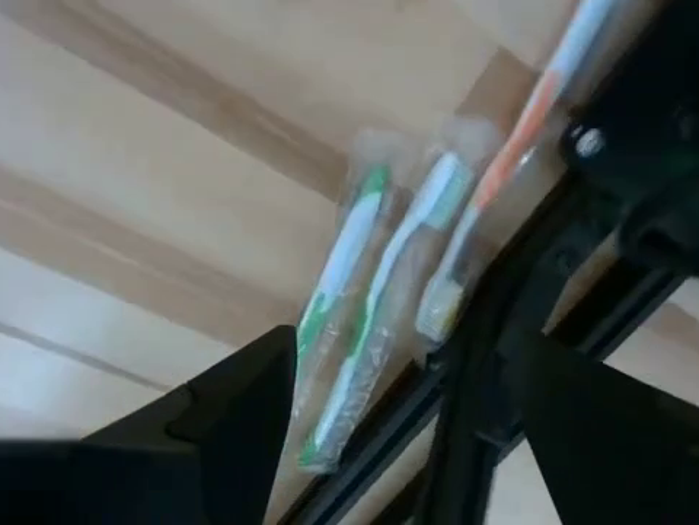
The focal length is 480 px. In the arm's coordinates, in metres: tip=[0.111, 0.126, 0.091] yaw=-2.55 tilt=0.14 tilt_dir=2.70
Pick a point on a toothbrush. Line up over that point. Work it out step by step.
Toothbrush: pixel (443, 292)
Going straight down, the gripper lands at: (366, 195)
Gap right in the picture ~ 0.035 m
Gap up in the picture ~ -0.044 m
Picture right, in the arm's axes = (cos(yaw), sin(yaw)) = (cos(-2.55), sin(-2.55)) = (-0.830, -0.558)
Picture up, in the arm's axes = (-sin(yaw), cos(yaw)) = (0.558, -0.830)
Move = gap right * picture right + gap up * picture up = 0.035 * (-0.830, -0.558) + (-0.044) * (0.558, -0.830) = (-0.054, 0.017) m
Goal = tip + move = (0.111, 0.126) + (-0.054, 0.017) = (0.057, 0.143) m
Length of the move = sqrt((-0.054)**2 + 0.017**2) = 0.057 m
Already lined up (within 0.02 m)? 0.057 >= 0.02, so no
